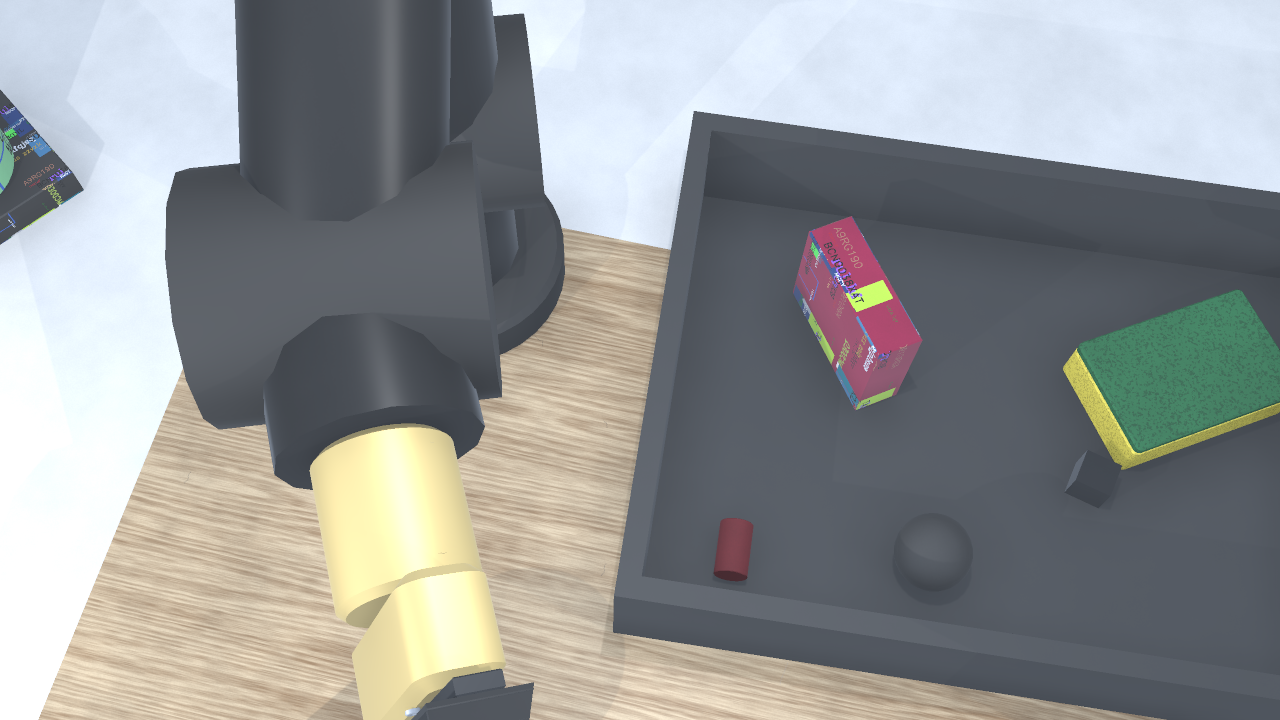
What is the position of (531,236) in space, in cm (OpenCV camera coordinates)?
(-6.5, -7.4, 79.8)

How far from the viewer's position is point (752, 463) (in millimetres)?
772

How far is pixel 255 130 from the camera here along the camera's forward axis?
0.462 meters

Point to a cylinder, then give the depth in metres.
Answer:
(733, 549), 0.730 metres

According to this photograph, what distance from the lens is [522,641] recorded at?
0.727 meters

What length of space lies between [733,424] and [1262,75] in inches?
17.95

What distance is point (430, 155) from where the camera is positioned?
47.6 centimetres

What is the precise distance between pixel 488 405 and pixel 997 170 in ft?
1.086

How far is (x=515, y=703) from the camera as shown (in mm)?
402

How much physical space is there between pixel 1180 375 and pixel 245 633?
0.549 m

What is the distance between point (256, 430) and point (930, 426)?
0.398 meters

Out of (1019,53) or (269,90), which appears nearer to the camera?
(269,90)

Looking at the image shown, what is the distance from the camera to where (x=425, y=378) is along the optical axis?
45.8cm

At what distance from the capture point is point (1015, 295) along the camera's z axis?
825 millimetres

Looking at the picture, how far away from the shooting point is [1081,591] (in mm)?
744

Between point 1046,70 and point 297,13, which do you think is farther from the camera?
point 1046,70

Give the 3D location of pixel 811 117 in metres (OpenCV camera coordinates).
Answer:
(0.114, -0.162, 0.883)

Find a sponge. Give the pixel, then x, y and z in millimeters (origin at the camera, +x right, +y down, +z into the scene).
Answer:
(1178, 378), at (312, 11, 765)

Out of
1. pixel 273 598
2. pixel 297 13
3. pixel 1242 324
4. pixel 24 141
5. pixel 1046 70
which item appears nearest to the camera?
pixel 297 13
